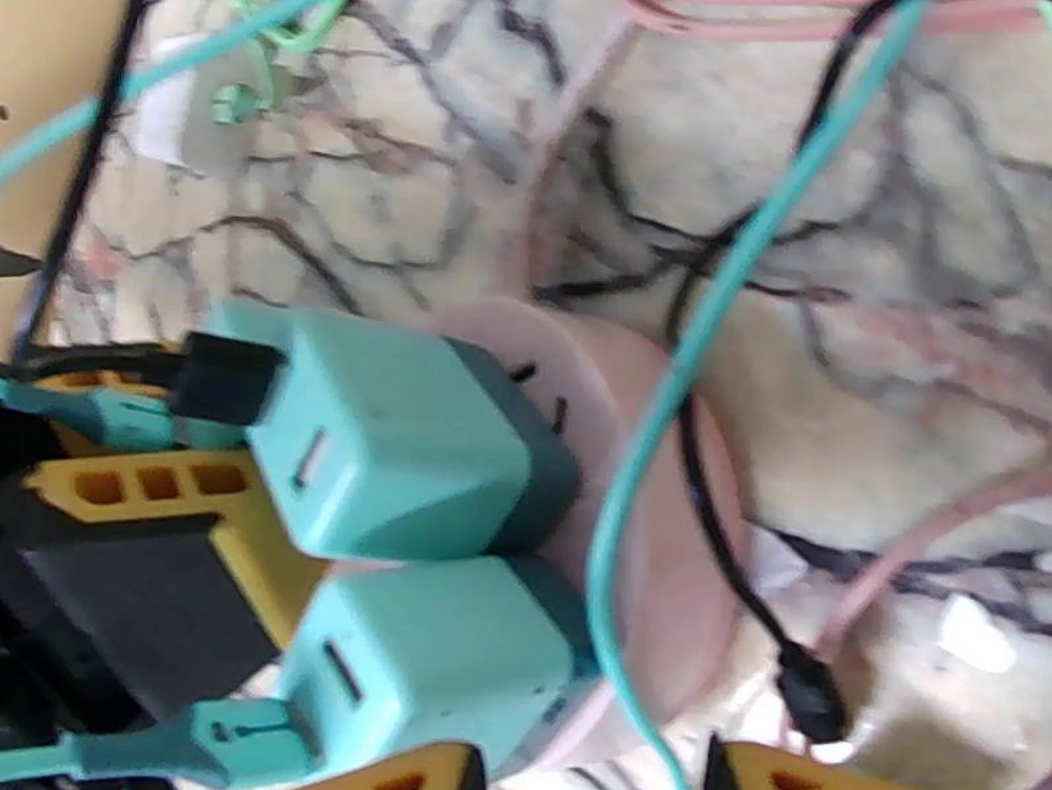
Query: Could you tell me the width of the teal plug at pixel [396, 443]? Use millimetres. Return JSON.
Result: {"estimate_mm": 55}
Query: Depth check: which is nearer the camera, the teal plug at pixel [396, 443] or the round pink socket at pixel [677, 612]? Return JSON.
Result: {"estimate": "teal plug"}
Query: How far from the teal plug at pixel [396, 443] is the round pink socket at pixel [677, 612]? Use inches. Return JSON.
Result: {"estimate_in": 2.4}
